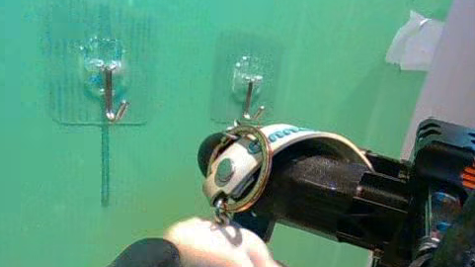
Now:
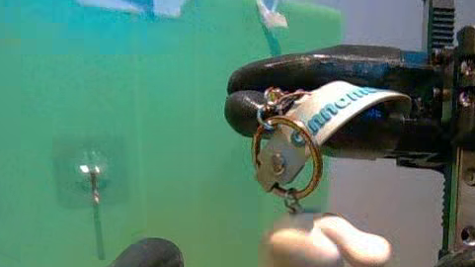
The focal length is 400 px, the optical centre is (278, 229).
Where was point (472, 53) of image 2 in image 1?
moved
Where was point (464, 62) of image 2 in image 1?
moved
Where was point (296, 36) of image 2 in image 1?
out of view
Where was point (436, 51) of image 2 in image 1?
moved
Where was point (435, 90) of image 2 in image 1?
moved
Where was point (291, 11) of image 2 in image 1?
out of view
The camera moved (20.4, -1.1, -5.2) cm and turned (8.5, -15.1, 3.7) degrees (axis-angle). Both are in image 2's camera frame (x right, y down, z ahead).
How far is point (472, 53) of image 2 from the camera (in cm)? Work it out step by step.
Same point in image 1: it moved, so can't triangulate
Depth ~ 12.1 cm
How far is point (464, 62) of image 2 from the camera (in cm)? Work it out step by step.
Same point in image 1: it moved, so can't triangulate
Depth ~ 12.4 cm
